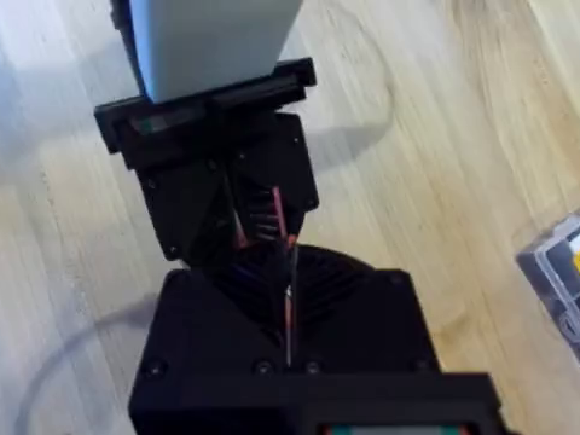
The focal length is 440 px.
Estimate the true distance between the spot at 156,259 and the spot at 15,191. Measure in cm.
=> roughly 11.1cm
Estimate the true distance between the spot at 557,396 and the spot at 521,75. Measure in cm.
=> roughly 28.7cm
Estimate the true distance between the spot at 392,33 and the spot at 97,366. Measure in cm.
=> roughly 36.1cm
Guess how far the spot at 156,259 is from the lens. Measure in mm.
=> roughly 327mm
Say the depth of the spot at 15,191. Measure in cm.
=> roughly 31.4cm
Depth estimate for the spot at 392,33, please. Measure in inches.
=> roughly 15.5in
